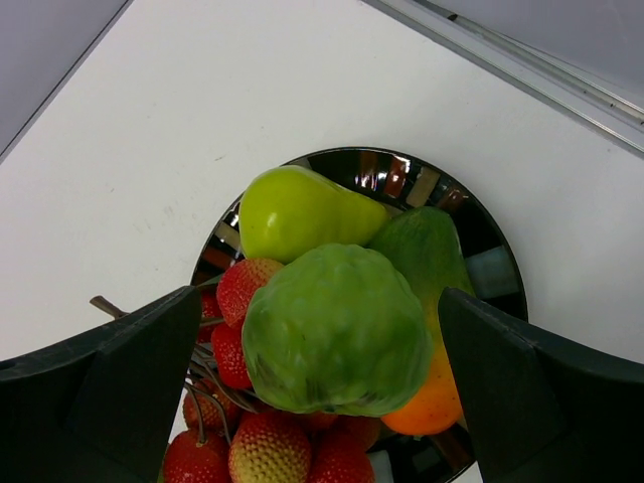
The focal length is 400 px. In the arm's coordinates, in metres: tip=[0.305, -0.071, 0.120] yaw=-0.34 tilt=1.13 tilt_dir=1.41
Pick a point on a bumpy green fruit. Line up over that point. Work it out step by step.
Bumpy green fruit: pixel (337, 328)
Where the gripper would land: (318, 295)
Gap right in the image ≈ 0.013 m
Gap up in the image ≈ -0.012 m
Image right, in the arm's axes = (cos(yaw), sin(yaw)) = (cos(-0.34), sin(-0.34)) = (0.943, -0.333)
Image up, in the arm's axes = (-sin(yaw), cos(yaw)) = (0.333, 0.943)
Move = gap right · image right + gap up · image up = 0.013 · (0.943, -0.333) + (-0.012) · (0.333, 0.943) = (0.008, -0.016) m
New position = tip + move = (0.305, -0.071) + (0.008, -0.016) = (0.313, -0.087) m
Length of the move = √(0.008² + (-0.016)²) = 0.018 m
Lined up before the move (within 0.02 m)? 0.018 < 0.02, so yes
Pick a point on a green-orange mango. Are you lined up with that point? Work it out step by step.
Green-orange mango: pixel (435, 262)
Where the gripper would land: (318, 295)
Gap right in the image ≈ 0.038 m
Gap up in the image ≈ 0.021 m
Image right, in the arm's axes = (cos(yaw), sin(yaw)) = (cos(-0.34), sin(-0.34)) = (0.943, -0.333)
Image up, in the arm's axes = (-sin(yaw), cos(yaw)) = (0.333, 0.943)
Move = gap right · image right + gap up · image up = 0.038 · (0.943, -0.333) + 0.021 · (0.333, 0.943) = (0.043, 0.007) m
New position = tip + move = (0.305, -0.071) + (0.043, 0.007) = (0.348, -0.064) m
Length of the move = √(0.043² + 0.007²) = 0.044 m
Lined up (within 0.02 m)? 0.044 ≥ 0.02, so no
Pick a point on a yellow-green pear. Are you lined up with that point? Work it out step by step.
Yellow-green pear: pixel (301, 212)
Where the gripper would land: (318, 295)
Gap right in the image ≈ -0.026 m
Gap up in the image ≈ 0.048 m
Image right, in the arm's axes = (cos(yaw), sin(yaw)) = (cos(-0.34), sin(-0.34)) = (0.943, -0.333)
Image up, in the arm's axes = (-sin(yaw), cos(yaw)) = (0.333, 0.943)
Move = gap right · image right + gap up · image up = -0.026 · (0.943, -0.333) + 0.048 · (0.333, 0.943) = (-0.009, 0.054) m
New position = tip + move = (0.305, -0.071) + (-0.009, 0.054) = (0.296, -0.017) m
Length of the move = √((-0.009)² + 0.054²) = 0.055 m
Lined up (within 0.02 m)? 0.055 ≥ 0.02, so no
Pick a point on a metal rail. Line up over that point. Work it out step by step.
Metal rail: pixel (522, 60)
Where the gripper would land: (318, 295)
Gap right in the image ≈ 0.102 m
Gap up in the image ≈ 0.169 m
Image right, in the arm's axes = (cos(yaw), sin(yaw)) = (cos(-0.34), sin(-0.34)) = (0.943, -0.333)
Image up, in the arm's axes = (-sin(yaw), cos(yaw)) = (0.333, 0.943)
Move = gap right · image right + gap up · image up = 0.102 · (0.943, -0.333) + 0.169 · (0.333, 0.943) = (0.152, 0.125) m
New position = tip + move = (0.305, -0.071) + (0.152, 0.125) = (0.457, 0.054) m
Length of the move = √(0.152² + 0.125²) = 0.197 m
Lined up before the move (within 0.02 m)? 0.197 ≥ 0.02, so no
